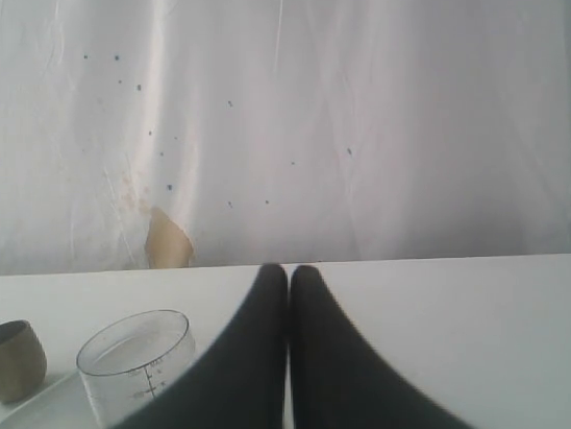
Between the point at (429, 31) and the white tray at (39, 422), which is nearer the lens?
The white tray at (39, 422).
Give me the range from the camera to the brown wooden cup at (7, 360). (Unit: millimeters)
607 mm.
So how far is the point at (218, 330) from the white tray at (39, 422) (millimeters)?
221 mm.
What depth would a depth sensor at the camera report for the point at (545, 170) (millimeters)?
767 mm.
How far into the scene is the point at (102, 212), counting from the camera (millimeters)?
995 mm.
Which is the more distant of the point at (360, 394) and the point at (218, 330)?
The point at (218, 330).
